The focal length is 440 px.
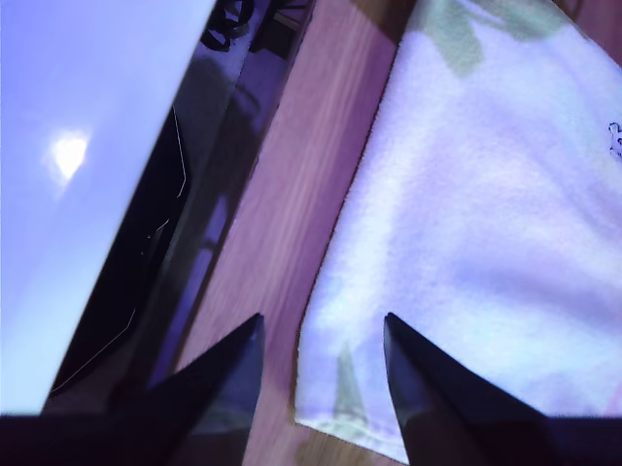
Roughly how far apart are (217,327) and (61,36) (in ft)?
0.35

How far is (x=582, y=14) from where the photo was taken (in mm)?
262

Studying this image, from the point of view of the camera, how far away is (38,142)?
0.14 m

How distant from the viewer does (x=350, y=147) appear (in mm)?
187

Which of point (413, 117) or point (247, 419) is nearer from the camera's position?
point (247, 419)

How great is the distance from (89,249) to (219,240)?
43 millimetres

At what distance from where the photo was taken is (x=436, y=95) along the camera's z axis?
0.20 meters

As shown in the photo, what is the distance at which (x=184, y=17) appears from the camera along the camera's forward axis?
0.16 metres

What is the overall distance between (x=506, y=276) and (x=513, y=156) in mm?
58

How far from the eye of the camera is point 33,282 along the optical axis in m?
0.13

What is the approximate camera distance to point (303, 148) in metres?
0.18

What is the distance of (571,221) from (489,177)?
5.1 centimetres

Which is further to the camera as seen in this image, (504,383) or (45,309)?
(504,383)

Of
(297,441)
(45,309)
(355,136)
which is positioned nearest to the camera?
(45,309)

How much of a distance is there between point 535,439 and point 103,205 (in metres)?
0.14

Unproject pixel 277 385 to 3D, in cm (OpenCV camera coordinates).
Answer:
(-1.4, 5.4, 16.0)

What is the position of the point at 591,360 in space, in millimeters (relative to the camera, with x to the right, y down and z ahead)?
(131, 60, 211)

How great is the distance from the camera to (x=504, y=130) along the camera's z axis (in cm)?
21.2

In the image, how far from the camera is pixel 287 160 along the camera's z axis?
0.17 m

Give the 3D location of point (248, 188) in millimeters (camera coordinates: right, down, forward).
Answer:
(-26, -18, 166)

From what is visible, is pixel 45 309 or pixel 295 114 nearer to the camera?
pixel 45 309

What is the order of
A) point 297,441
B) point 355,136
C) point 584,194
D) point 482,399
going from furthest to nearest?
point 584,194, point 355,136, point 297,441, point 482,399

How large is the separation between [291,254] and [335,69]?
8.3 centimetres
